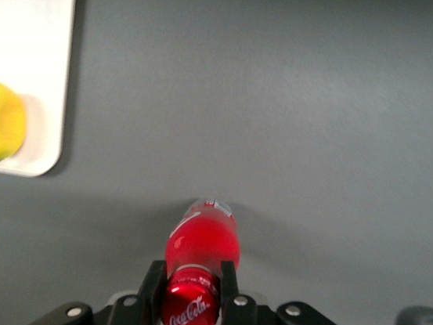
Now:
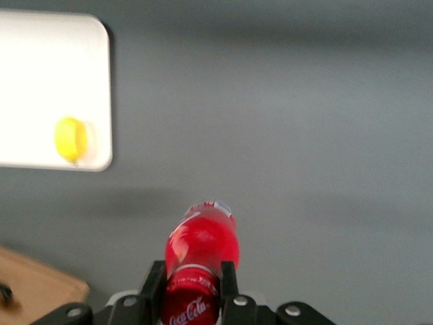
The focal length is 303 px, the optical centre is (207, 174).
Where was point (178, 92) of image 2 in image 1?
[174, 64]
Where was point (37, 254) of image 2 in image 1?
out of view
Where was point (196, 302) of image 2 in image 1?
moved
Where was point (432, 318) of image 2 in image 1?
out of view
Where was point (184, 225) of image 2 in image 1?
moved
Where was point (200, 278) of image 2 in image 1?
moved
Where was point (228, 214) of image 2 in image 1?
moved
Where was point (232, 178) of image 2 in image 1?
[248, 208]
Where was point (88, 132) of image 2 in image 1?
[28, 114]
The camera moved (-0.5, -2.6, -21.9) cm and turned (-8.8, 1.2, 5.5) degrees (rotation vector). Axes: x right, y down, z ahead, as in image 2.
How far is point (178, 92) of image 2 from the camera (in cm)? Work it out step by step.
Match in image 1: (174, 64)
Lens distortion: small
Without the rotation = (174, 64) rotated by (8.8, -1.2, -5.5) degrees = (151, 12)
Shift in y = 12 - 92 = -80 px
Pixels from centre = 12 - 174 = -162 px
Depth = (focal length * move down - pixels from centre * move ahead) / shift = (303 * (-2.6) - (-162) * (-21.9)) / (-80) = (-787.8 - 3547.8) / (-80) = -4335.6 / (-80) = 54.2 cm
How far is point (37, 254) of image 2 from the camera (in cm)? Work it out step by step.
Match in image 1: out of view, so can't triangulate
Depth by eye: about 61.3 cm
